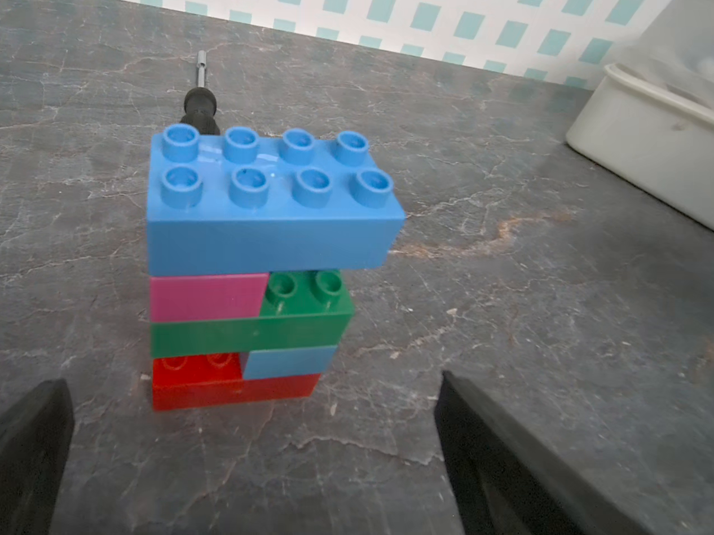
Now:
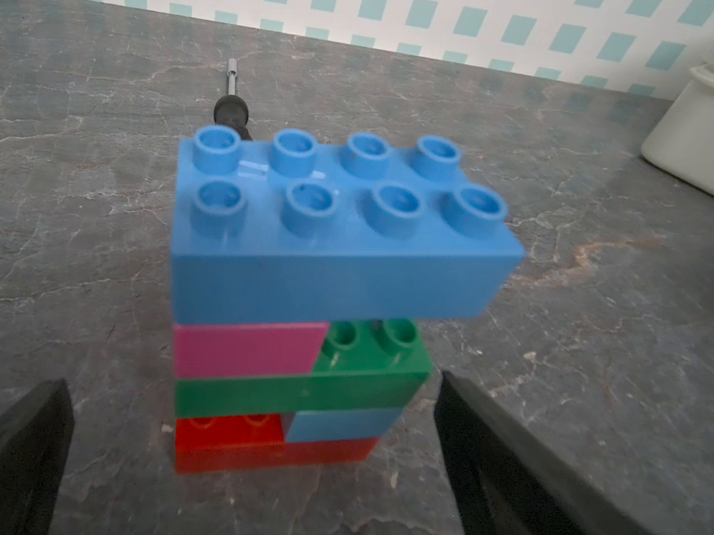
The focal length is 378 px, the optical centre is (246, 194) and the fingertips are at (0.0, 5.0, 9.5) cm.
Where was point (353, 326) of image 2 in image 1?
[292, 279]
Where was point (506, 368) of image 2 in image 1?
[431, 322]
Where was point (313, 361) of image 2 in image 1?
[259, 304]
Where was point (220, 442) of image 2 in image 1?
[190, 381]
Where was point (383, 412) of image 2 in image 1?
[319, 349]
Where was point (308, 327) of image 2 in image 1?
[253, 277]
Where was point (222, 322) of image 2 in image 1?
[187, 274]
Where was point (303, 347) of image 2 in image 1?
[251, 293]
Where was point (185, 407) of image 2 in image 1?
[159, 347]
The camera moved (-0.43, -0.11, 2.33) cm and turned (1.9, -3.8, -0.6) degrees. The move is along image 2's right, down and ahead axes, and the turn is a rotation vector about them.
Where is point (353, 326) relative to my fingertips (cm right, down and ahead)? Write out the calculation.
Match in image 1: (292, 279)
Lens distortion: small
Without the rotation = (292, 279) rotated by (-1.9, 3.8, 0.6) degrees = (317, 294)
Parallax in x = 317 - 353 = -36 px
Pixels from centre = 317 - 246 = 71 px
Depth = (focal length · move right - pixels from centre · move ahead) / parallax = (378 · (-0.43) - 71 · 2.33) / (-36) = (-162.54 - 165.43) / (-36) = -327.97 / (-36) = 9.1 cm
Right of the camera ≈ 2.6 cm
Down from the camera ≈ 3.0 cm
Offset = (right, down, depth) - fingertips = (2.6, 3.0, 9.1) - (0.0, 5.0, 9.5) = (2.6, -2.0, -0.4) cm
Between the fingers? no
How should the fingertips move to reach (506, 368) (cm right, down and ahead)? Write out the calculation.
Match in image 1: (431, 322)
Lens distortion: small
Without the rotation = (431, 322) rotated by (-1.9, 3.8, 0.6) degrees = (464, 343)
Parallax in x = 464 - 506 = -42 px
Pixels from centre = 464 - 246 = 218 px
Depth = (focal length · move right - pixels from centre · move ahead) / parallax = (378 · (-0.43) - 218 · 2.33) / (-42) = (-162.54 - 507.94) / (-42) = -670.48 / (-42) = 16.0 cm
Right of the camera ≈ 11.0 cm
Down from the camera ≈ 6.9 cm
Offset = (right, down, depth) - fingertips = (11.0, 6.9, 16.0) - (0.0, 5.0, 9.5) = (11.0, 1.9, 6.5) cm
Between the fingers? no
